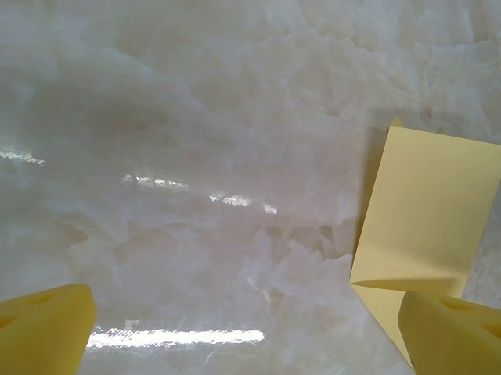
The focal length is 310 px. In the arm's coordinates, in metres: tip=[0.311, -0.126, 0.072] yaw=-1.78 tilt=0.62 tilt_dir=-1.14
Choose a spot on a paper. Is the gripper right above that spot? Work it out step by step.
Paper: pixel (437, 181)
Where the gripper would land: (185, 251)
Error right in the image ≈ 0.138 m
Error up in the image ≈ 0.031 m
Image right, in the arm's axes = (cos(yaw), sin(yaw)) = (cos(-1.78), sin(-1.78)) = (-0.208, -0.978)
Image up, in the arm's axes = (-sin(yaw), cos(yaw)) = (0.978, -0.208)
Move = error right * image right + error up * image up = 0.138 * (-0.208, -0.978) + 0.031 * (0.978, -0.208) = (0.002, -0.141) m
Target = tip + move = (0.311, -0.126) + (0.002, -0.141) = (0.313, -0.267) m
Distance to move = sqrt(0.002^2 + (-0.141)^2) = 0.141 m
Lined up (within 0.02 m)? 0.141 >= 0.02, so no
